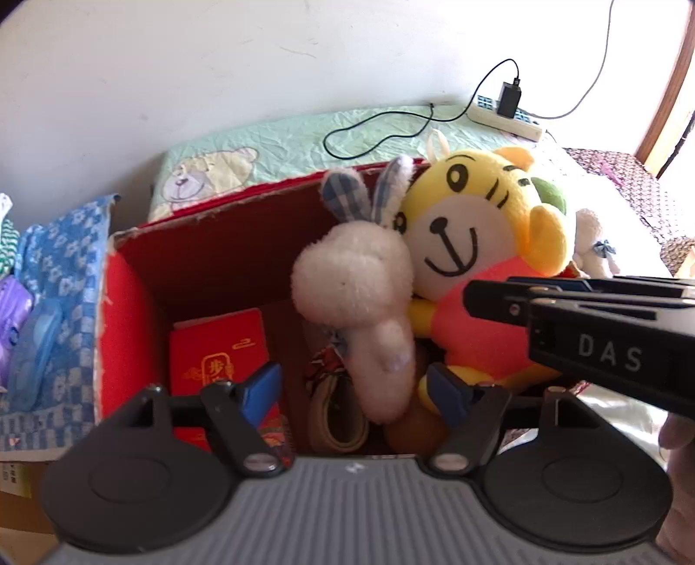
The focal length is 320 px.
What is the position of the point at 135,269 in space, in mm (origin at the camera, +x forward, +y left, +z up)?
(197, 163, 14)

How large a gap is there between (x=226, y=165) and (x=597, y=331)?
1.601 ft

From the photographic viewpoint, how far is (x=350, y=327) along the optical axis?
179 mm

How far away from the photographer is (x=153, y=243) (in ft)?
0.612

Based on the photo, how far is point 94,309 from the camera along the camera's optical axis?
0.300 meters

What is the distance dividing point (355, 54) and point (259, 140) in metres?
0.232

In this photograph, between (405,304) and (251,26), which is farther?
(251,26)

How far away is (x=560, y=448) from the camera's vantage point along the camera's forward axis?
0.188ft

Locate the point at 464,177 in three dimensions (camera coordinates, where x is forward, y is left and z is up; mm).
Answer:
(185, -66, 69)

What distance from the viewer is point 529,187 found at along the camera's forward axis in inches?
6.83

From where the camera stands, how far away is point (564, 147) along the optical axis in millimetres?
810

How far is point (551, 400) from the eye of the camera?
80 millimetres

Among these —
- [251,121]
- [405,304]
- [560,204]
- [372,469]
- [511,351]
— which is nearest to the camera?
[372,469]

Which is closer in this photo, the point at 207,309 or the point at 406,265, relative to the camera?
the point at 406,265

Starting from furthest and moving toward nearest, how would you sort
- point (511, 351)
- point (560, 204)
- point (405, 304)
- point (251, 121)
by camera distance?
point (251, 121) > point (560, 204) > point (405, 304) > point (511, 351)

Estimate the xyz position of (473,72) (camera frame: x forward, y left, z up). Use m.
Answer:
(0.546, -0.247, 0.462)

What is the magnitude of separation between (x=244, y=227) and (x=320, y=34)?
428 millimetres

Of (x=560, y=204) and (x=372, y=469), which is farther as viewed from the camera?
(x=560, y=204)

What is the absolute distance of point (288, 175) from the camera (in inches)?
16.43

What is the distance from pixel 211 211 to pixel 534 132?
62.1cm

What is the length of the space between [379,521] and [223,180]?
455 millimetres

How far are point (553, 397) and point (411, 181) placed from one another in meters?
0.182

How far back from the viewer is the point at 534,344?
0.080m
